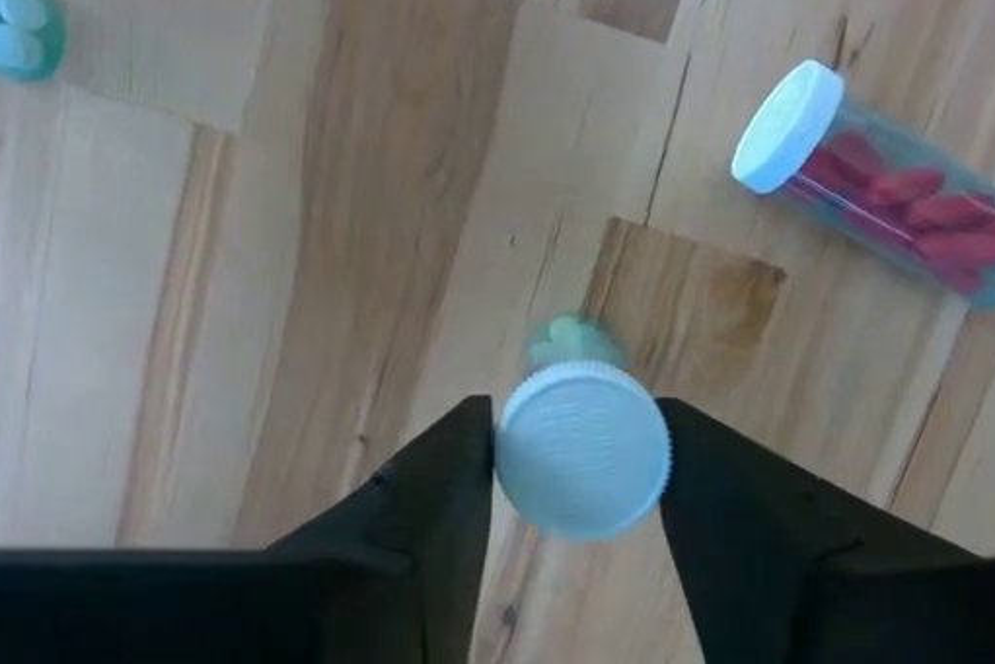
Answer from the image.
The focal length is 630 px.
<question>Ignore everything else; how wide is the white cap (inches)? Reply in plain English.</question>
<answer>The true width of the white cap is 1.0 in.</answer>
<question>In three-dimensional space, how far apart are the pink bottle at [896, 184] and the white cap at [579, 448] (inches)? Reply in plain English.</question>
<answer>As the crow flies, the pink bottle to the white cap is 3.9 in.</answer>
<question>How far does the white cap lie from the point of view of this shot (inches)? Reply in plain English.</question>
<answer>From where the picture was taken, the white cap is about 3.5 in away.</answer>
